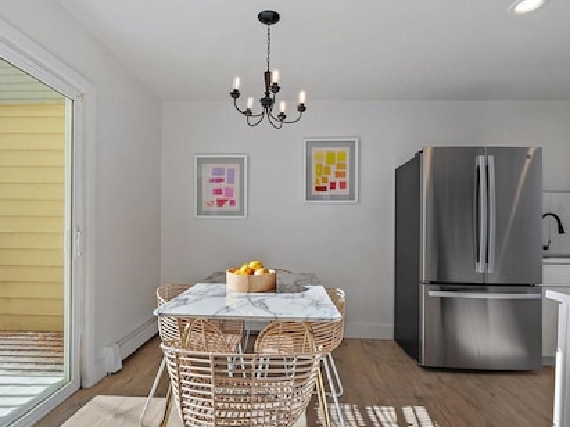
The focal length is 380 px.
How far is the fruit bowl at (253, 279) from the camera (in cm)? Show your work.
Endpoints: (225, 281), (276, 280)
Actual size ~ 29.2 cm
Size in pixels = sqrt((276 - 225)**2 + (281 - 280)**2) = 51 px
Depth = focal length * actual size / size in pixels = 380 * 29.2 / 51 = 217.6 cm
